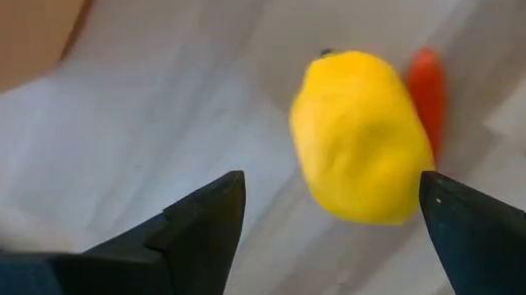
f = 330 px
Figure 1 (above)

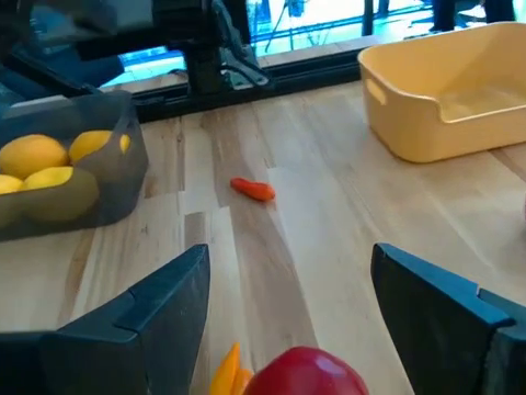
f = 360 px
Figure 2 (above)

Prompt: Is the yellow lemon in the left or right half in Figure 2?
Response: Left.

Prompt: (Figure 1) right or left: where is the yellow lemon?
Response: Right.

